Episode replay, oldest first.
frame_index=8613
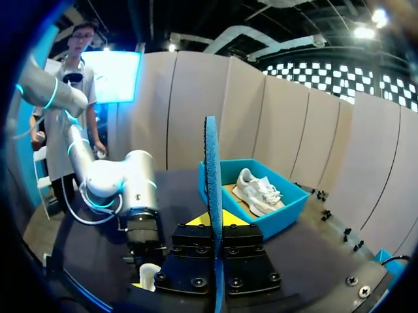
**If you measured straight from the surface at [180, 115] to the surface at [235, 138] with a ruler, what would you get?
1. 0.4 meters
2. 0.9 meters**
2. 0.9 meters

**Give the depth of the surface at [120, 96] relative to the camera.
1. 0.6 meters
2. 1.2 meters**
2. 1.2 meters

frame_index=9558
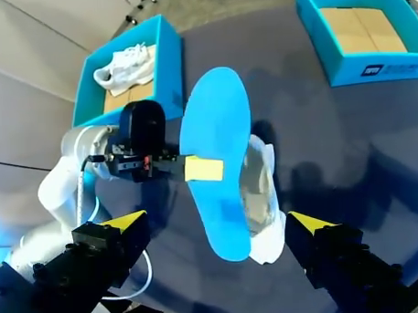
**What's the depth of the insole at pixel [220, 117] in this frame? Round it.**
0.2 meters

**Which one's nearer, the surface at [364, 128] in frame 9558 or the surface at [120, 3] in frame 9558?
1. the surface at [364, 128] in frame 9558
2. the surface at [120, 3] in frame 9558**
1. the surface at [364, 128] in frame 9558

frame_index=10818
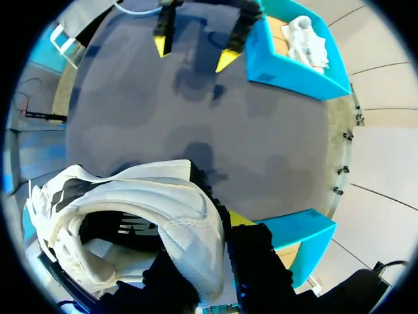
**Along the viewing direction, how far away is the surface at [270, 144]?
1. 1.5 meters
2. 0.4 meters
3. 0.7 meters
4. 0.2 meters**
2. 0.4 meters

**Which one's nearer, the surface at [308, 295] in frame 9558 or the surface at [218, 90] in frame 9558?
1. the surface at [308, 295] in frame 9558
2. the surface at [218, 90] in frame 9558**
2. the surface at [218, 90] in frame 9558

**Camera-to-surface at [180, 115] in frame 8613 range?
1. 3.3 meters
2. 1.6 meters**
2. 1.6 meters

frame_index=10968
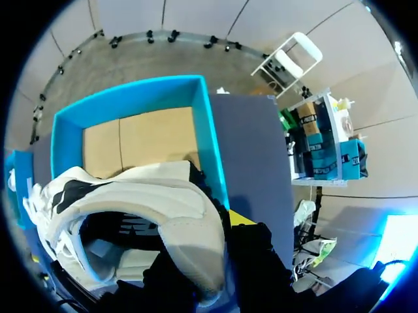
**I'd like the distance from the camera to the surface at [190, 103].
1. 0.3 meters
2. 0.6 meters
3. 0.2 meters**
1. 0.3 meters

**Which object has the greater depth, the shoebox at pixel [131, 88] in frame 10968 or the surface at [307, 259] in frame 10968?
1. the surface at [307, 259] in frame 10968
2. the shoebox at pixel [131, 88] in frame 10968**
1. the surface at [307, 259] in frame 10968

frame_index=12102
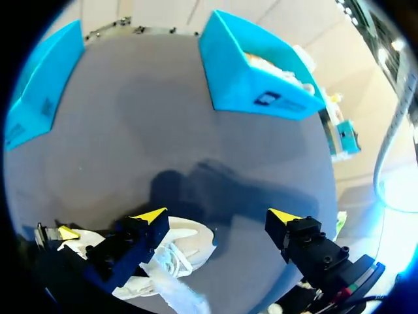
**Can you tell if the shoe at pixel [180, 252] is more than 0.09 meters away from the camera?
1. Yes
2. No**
1. Yes

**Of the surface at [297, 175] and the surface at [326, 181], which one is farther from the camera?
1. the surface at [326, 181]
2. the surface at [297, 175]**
1. the surface at [326, 181]

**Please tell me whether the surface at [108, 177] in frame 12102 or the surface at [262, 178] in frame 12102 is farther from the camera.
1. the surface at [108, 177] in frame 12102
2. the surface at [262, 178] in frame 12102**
2. the surface at [262, 178] in frame 12102

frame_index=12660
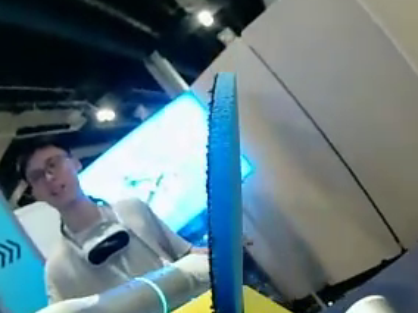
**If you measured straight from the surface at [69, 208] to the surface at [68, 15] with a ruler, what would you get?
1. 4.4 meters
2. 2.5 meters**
1. 4.4 meters

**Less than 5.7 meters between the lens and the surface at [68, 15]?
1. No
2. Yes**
2. Yes

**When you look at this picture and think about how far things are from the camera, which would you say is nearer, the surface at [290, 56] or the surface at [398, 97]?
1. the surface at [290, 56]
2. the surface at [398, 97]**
2. the surface at [398, 97]

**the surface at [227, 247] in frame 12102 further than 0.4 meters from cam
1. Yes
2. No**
2. No

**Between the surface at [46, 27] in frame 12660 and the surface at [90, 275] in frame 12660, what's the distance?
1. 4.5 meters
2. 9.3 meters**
1. 4.5 meters

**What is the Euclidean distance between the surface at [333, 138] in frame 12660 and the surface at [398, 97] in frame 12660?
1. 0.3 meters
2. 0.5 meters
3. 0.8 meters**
2. 0.5 meters

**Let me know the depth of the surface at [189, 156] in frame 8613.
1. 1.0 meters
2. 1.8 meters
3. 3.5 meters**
2. 1.8 meters

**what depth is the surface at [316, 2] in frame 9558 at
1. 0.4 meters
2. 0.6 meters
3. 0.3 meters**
1. 0.4 meters

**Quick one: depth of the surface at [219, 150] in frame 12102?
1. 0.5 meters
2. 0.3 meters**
2. 0.3 meters

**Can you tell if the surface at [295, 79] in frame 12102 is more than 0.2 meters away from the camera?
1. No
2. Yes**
2. Yes

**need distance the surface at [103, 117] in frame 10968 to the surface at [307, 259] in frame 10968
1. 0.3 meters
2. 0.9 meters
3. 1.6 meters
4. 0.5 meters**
3. 1.6 meters

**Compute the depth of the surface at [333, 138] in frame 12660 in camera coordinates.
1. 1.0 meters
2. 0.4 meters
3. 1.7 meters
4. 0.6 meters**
3. 1.7 meters

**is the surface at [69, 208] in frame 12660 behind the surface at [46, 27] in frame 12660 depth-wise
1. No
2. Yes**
1. No

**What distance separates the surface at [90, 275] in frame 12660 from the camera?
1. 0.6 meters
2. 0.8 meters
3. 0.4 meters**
2. 0.8 meters

